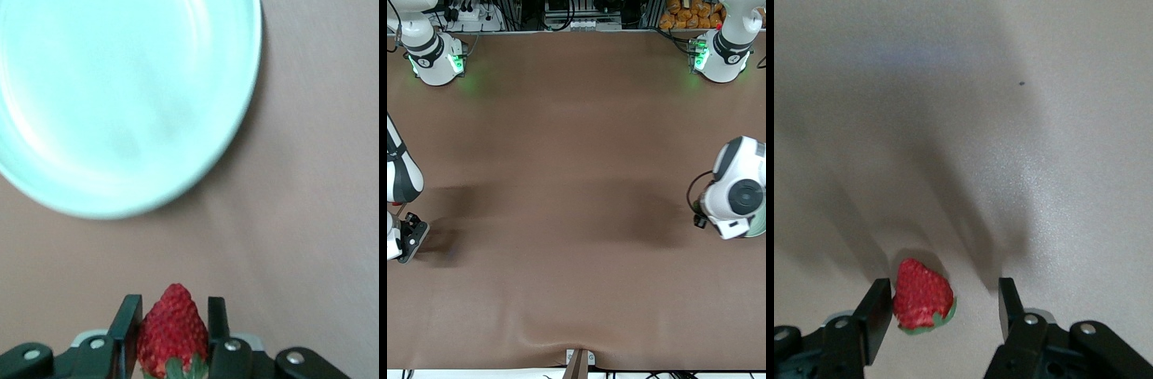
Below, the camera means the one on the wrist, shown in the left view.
For this image, determine the depth of the strawberry near (172, 338).
(A) 66 millimetres
(B) 130 millimetres
Answer:
B
For this image, determine the depth of the spot at pixel (327, 332).
(A) 212 millimetres
(B) 127 millimetres
Answer:
A
For this image, determine the depth of the spot at pixel (269, 140).
(A) 420 millimetres
(B) 207 millimetres
(C) 102 millimetres
(D) 854 millimetres
Answer:
B
For this image, determine the depth of the spot at pixel (339, 154).
(A) 197 millimetres
(B) 282 millimetres
(C) 404 millimetres
Answer:
A
For this image, determine the depth of the spot at pixel (106, 290).
(A) 145 millimetres
(B) 254 millimetres
Answer:
B
